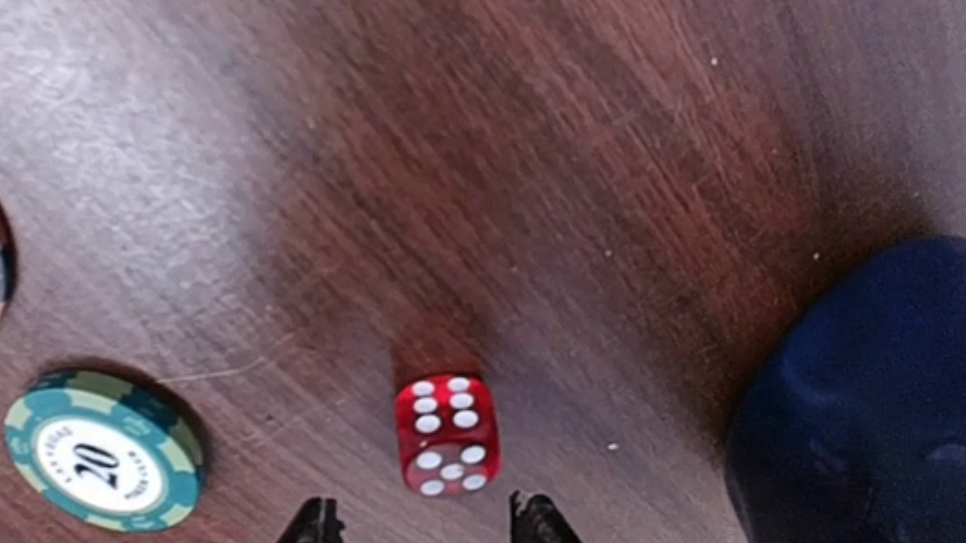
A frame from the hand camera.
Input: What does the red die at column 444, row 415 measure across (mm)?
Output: 15mm
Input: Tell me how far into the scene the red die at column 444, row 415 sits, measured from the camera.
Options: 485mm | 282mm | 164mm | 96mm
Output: 96mm
